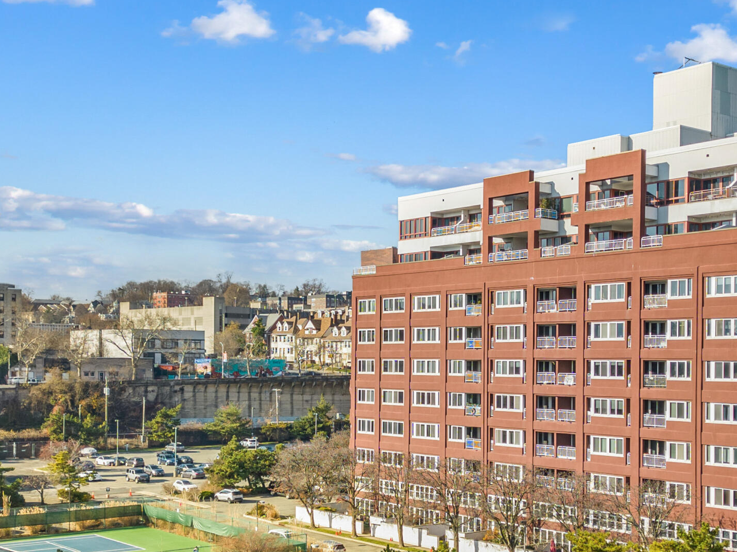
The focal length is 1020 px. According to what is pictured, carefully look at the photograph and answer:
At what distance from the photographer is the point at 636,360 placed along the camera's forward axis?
208 feet

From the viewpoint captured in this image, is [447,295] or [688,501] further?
[447,295]

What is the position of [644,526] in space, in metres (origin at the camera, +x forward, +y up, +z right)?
(60.51, -15.33, 16.92)

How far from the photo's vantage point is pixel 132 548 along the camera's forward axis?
72.6 metres

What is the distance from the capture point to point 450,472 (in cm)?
7410

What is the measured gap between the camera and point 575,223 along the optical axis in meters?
70.4

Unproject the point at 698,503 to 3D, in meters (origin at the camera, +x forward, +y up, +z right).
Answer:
(58.50, -13.48, 19.54)

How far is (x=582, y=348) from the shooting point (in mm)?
66952

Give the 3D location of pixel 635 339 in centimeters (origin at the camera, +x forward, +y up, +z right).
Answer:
(6345, -405, 1686)

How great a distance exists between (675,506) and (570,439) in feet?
31.4

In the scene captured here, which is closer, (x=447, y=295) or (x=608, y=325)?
(x=608, y=325)

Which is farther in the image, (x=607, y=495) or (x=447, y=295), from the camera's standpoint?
(x=447, y=295)

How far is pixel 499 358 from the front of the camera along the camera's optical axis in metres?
73.3

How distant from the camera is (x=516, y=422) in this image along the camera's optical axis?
234 feet

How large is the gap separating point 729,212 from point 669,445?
15.2 meters

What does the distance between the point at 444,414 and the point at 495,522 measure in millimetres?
11746

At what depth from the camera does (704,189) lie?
216 feet

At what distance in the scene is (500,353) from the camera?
241ft

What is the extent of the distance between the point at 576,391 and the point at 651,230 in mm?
11817

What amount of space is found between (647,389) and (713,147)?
1595 cm

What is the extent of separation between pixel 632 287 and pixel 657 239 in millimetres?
3356
